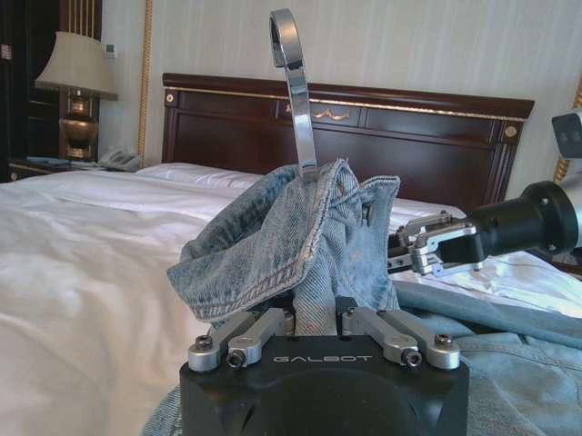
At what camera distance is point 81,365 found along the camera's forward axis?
13.72 inches

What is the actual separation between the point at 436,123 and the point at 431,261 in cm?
159.4

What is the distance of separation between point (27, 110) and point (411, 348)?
3.635m

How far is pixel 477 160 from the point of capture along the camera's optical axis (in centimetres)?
169.8

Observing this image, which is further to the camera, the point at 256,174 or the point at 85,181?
the point at 256,174

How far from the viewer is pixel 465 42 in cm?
165.8

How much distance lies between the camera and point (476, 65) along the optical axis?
1660 mm

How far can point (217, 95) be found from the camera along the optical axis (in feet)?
6.715

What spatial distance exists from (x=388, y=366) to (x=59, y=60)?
2464 mm

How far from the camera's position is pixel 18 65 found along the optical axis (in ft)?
9.059

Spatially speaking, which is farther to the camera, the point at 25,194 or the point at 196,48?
the point at 196,48

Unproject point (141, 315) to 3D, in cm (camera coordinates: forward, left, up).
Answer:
(45.3, 19.2, -11.6)

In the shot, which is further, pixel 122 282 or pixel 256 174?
pixel 256 174

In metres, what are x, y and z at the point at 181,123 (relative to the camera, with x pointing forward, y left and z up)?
(2.147, 0.670, 0.610)

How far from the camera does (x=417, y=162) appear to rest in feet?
5.852

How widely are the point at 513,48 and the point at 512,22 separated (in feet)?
0.368

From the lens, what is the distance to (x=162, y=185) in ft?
3.985
